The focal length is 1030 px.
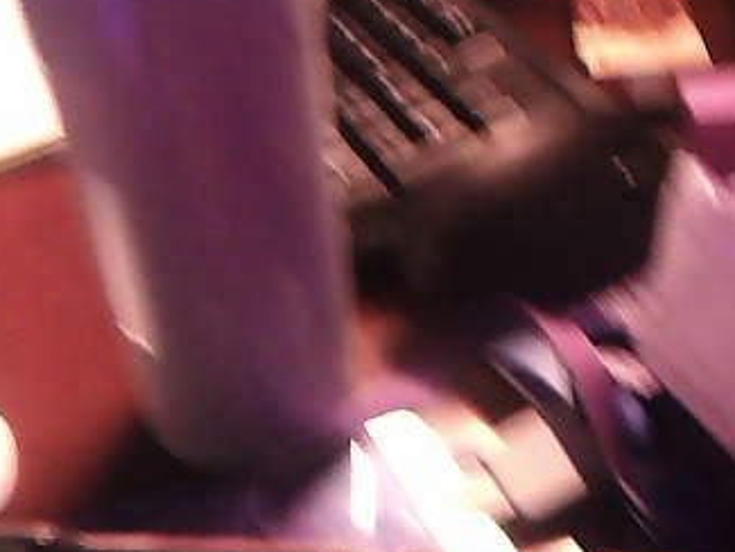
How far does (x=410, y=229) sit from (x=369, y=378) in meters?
0.05

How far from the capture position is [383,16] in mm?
453

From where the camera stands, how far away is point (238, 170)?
234 mm

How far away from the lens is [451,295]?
0.32m

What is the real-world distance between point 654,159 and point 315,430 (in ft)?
0.48

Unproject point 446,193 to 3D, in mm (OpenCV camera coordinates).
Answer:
(25, -26, 326)

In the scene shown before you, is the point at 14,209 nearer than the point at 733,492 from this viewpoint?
No

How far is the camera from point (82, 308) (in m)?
0.36

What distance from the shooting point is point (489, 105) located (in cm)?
38.1

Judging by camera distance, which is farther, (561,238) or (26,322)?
(26,322)

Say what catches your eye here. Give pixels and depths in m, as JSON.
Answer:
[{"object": "keyboard", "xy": [446, 66], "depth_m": 0.409}, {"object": "white bottle", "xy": [179, 98], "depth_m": 0.220}]

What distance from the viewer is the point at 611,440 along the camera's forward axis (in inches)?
10.59

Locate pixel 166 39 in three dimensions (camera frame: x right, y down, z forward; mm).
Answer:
(-41, -48, 211)

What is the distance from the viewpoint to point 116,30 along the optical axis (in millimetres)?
209

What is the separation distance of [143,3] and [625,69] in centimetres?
27.1

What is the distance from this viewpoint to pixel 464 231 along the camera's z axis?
31.9cm

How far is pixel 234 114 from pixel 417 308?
120mm

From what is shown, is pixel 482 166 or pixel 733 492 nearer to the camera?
pixel 733 492
